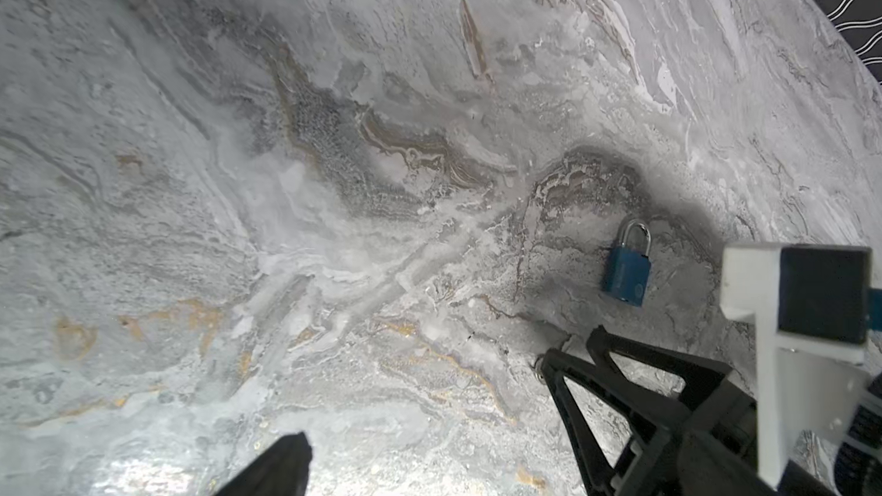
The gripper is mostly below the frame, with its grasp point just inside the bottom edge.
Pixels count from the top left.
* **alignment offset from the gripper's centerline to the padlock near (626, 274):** 10 centimeters right / 7 centimeters down
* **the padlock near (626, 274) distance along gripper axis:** 19 centimeters
